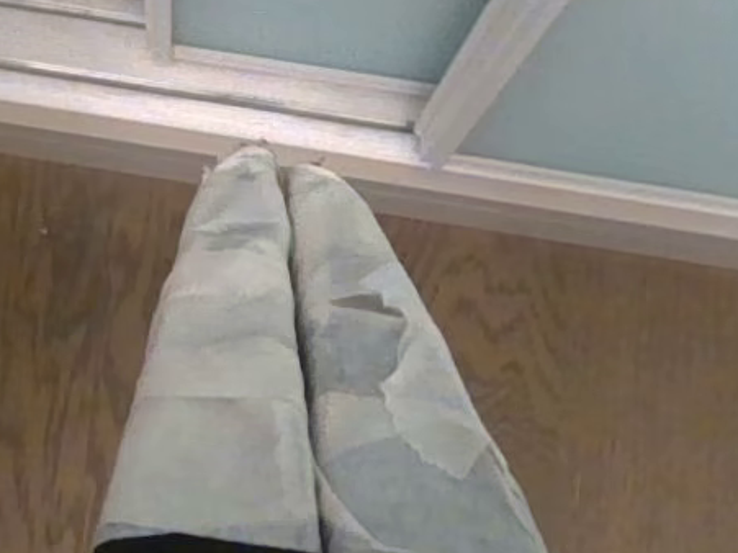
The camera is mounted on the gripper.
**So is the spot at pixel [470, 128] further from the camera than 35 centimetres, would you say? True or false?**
true

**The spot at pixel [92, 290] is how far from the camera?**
65.9 centimetres

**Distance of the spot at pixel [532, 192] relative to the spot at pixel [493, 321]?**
9.4 centimetres

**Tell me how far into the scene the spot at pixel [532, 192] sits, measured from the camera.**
65.7 centimetres

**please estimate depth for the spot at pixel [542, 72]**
52.1 centimetres

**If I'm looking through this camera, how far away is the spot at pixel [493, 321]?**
70.5 centimetres

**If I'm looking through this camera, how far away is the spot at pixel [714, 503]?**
71.3 centimetres

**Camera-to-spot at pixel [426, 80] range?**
62.6 centimetres

